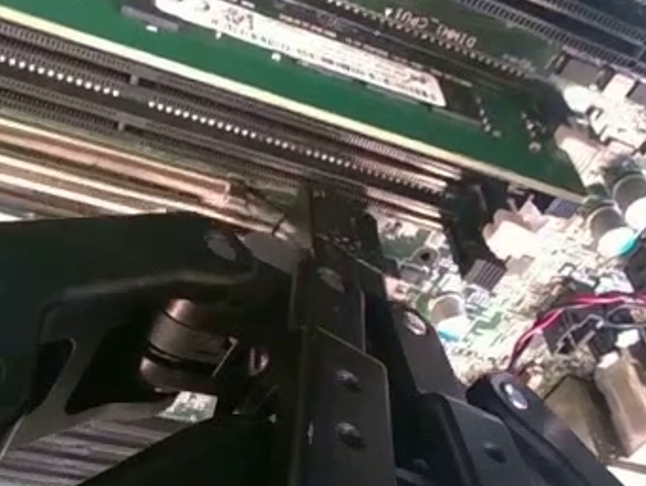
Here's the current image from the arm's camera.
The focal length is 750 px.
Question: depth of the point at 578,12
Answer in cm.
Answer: 12.5 centimeters

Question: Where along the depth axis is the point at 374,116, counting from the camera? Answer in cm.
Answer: 11.1 centimeters

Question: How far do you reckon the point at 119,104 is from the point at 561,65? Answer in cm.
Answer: 8.2 centimeters

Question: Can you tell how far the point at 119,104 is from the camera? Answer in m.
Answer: 0.135 meters

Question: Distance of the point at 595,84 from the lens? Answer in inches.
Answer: 5.7 inches

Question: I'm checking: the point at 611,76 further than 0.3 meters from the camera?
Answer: no

